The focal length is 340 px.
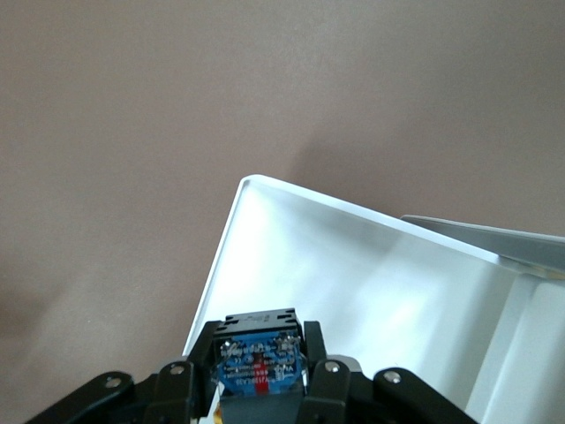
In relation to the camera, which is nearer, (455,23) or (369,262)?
(369,262)

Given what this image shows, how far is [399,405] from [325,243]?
18.0 centimetres

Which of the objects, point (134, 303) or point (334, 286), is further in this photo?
point (134, 303)

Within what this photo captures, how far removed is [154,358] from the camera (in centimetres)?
29.3

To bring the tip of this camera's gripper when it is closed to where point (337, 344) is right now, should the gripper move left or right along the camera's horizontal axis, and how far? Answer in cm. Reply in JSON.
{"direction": "right", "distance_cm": 5.2}

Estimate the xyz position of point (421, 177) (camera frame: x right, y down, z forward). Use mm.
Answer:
(120, -31, 298)

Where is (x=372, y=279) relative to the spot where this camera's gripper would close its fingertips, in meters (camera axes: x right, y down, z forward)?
(0.079, -0.008, 0.101)

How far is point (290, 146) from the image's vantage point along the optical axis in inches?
11.49

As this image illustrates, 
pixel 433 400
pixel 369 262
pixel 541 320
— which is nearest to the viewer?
pixel 433 400

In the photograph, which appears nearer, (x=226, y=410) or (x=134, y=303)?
(x=226, y=410)

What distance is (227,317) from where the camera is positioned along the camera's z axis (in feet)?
0.513

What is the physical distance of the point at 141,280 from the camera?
290mm

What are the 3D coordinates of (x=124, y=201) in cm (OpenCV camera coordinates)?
(-13.6, -1.0, 28.7)

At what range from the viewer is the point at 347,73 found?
29.0 cm

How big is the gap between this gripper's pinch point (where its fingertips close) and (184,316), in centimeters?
15.2

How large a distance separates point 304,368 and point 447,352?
156 millimetres

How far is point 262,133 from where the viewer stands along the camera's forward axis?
29.0cm

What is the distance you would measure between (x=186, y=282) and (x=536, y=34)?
0.369 meters

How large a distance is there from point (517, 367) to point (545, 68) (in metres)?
0.264

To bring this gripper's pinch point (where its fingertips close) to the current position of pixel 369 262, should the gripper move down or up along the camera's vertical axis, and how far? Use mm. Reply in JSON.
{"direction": "up", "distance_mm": 21}

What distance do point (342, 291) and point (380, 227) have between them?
2.28 inches

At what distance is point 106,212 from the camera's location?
287 mm

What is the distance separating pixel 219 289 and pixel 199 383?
0.166 m

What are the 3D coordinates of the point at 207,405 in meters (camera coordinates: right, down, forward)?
(-0.029, 0.071, 0.126)

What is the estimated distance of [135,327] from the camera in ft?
0.958

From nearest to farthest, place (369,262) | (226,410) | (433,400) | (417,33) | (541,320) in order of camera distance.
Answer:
(433,400) → (226,410) → (541,320) → (369,262) → (417,33)

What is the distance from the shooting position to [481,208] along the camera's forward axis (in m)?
0.302
